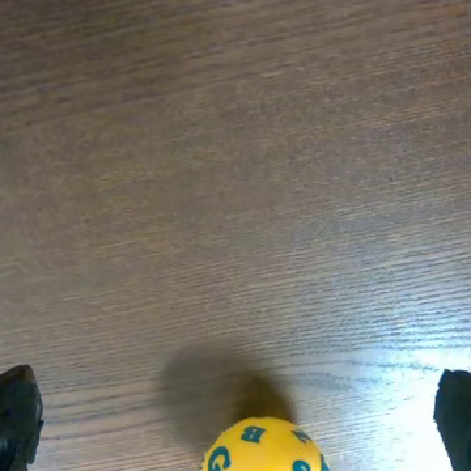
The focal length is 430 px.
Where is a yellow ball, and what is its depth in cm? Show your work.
Location: (263, 445)
Edge pixels: (215, 444), (315, 444)
Apparent span = 315 − 215 = 100 px
Physical span ≈ 4.8 cm
Depth = focal length × physical span / apparent span = 430 × 4.8 / 100 = 20.6 cm
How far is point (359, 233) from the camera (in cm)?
21.8
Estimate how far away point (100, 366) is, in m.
0.231
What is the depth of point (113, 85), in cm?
20.4
